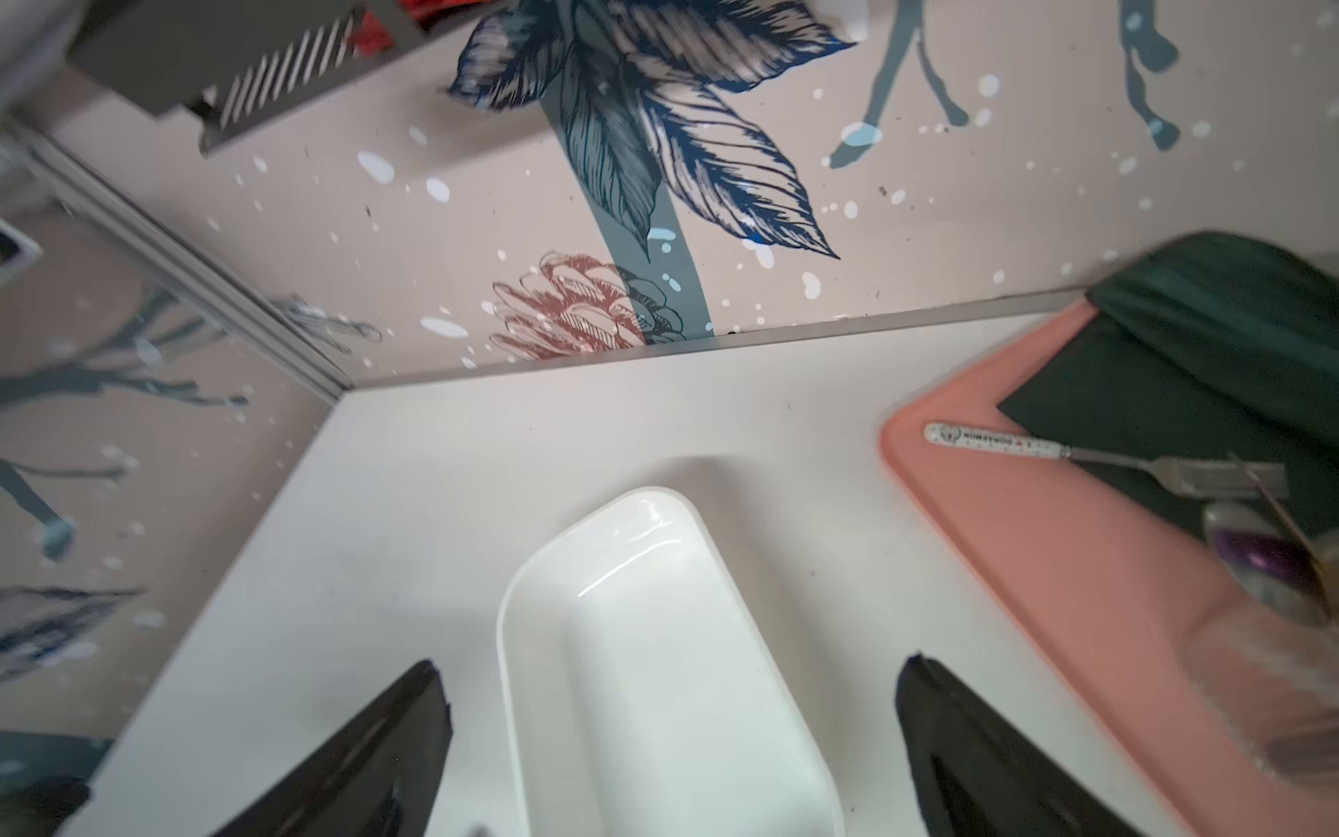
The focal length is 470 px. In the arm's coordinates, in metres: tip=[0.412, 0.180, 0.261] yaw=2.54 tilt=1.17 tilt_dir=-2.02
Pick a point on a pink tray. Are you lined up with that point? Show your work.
Pink tray: pixel (1104, 582)
Where the gripper would land, going straight down: (818, 776)
Error right in the picture ≈ 0.183 m
Error up in the picture ≈ 0.085 m
Picture right, in the arm's axes = (cos(yaw), sin(yaw)) = (cos(2.54), sin(2.54)) = (-0.824, 0.566)
Picture up, in the arm's axes = (-sin(yaw), cos(yaw)) = (-0.566, -0.824)
Move = error right × picture right + error up × picture up = 0.183 × (-0.824, 0.566) + 0.085 × (-0.566, -0.824) = (-0.199, 0.034) m
Goal = tip + move = (0.412, 0.180) + (-0.199, 0.034) = (0.213, 0.214) m
Length of the move = √((-0.199)² + 0.034²) = 0.202 m
Lined up (within 0.02 m)? 0.202 ≥ 0.02, so no
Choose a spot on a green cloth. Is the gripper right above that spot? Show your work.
Green cloth: pixel (1201, 367)
Where the gripper would land, going straight down: (818, 776)
Error right in the picture ≈ 0.292 m
Error up in the picture ≈ 0.203 m
Picture right, in the arm's axes = (cos(yaw), sin(yaw)) = (cos(2.54), sin(2.54)) = (-0.824, 0.566)
Picture up, in the arm's axes = (-sin(yaw), cos(yaw)) = (-0.566, -0.824)
Move = error right × picture right + error up × picture up = 0.292 × (-0.824, 0.566) + 0.203 × (-0.566, -0.824) = (-0.356, -0.002) m
Goal = tip + move = (0.412, 0.180) + (-0.356, -0.002) = (0.056, 0.178) m
Length of the move = √((-0.356)² + (-0.002)²) = 0.356 m
Lined up (within 0.02 m)? 0.356 ≥ 0.02, so no
